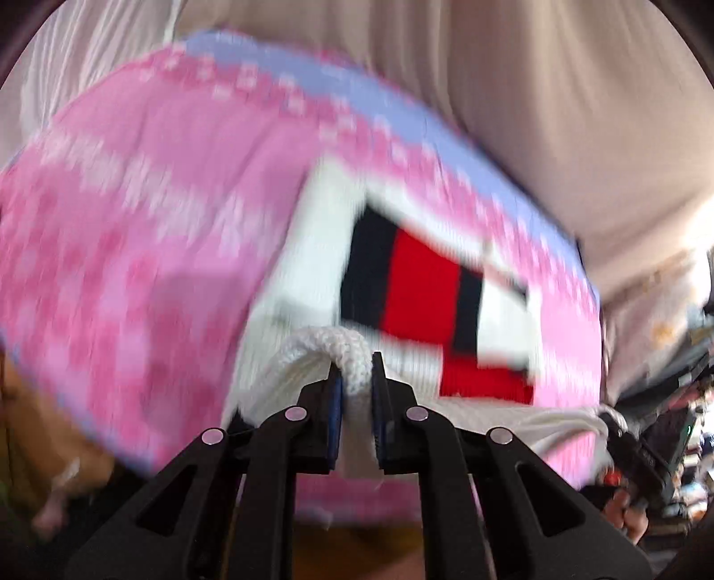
**Question:** depth from camera for pixel x=379, y=512
A) 12.8 cm B) 4.4 cm C) 21.9 cm D) 7.5 cm
**Answer:** C) 21.9 cm

**Question:** Camera distance of pixel x=207, y=114?
A) 48.1 cm B) 28.3 cm
**Answer:** B) 28.3 cm

**Question:** Of pixel x=468, y=123 and pixel x=354, y=495, is the latter farther from the camera?
A) No B) Yes
**Answer:** A) No

**Question:** Where along the depth axis is pixel x=388, y=132, counting from the camera?
A) 10.7 cm B) 43.7 cm C) 21.6 cm
**Answer:** B) 43.7 cm

**Question:** how much behind pixel x=320, y=280 is pixel x=565, y=288
A) 16.9 cm B) 31.0 cm C) 5.0 cm D) 9.2 cm
**Answer:** B) 31.0 cm

